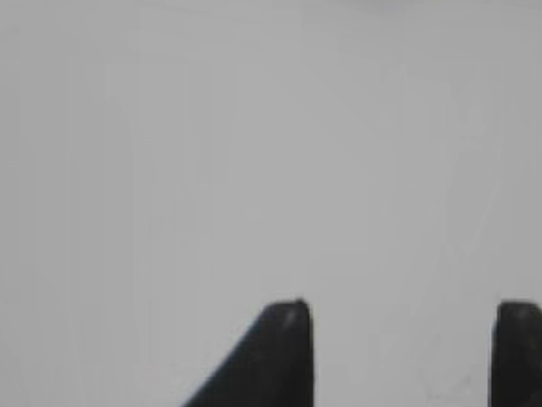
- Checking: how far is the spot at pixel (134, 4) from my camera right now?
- Roughly 0.437 m
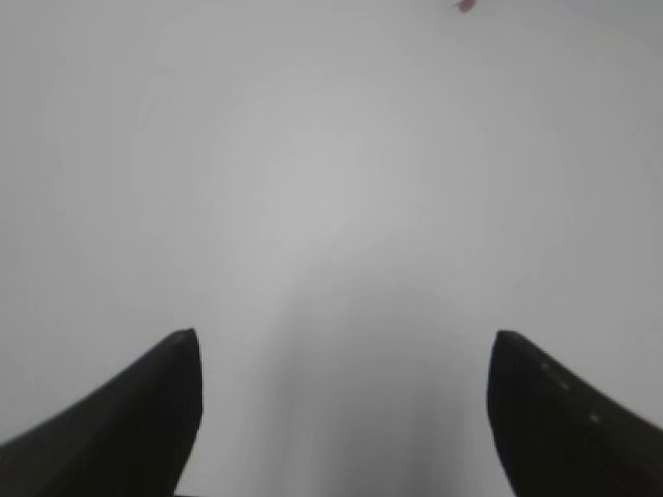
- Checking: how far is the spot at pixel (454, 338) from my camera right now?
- Roughly 0.284 m
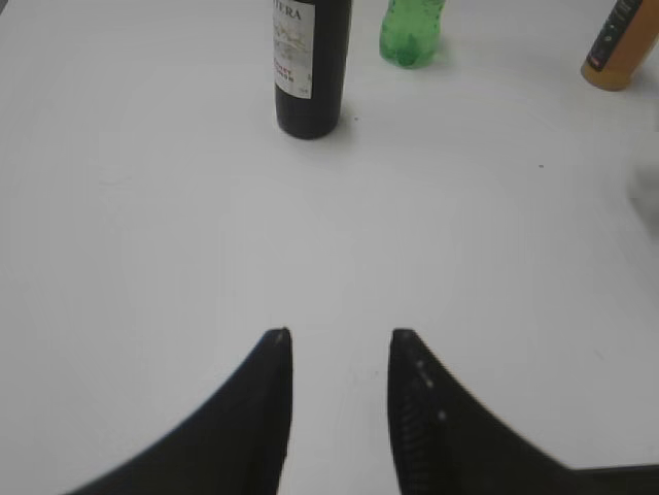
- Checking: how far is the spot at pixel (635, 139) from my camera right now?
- Roughly 0.504 m
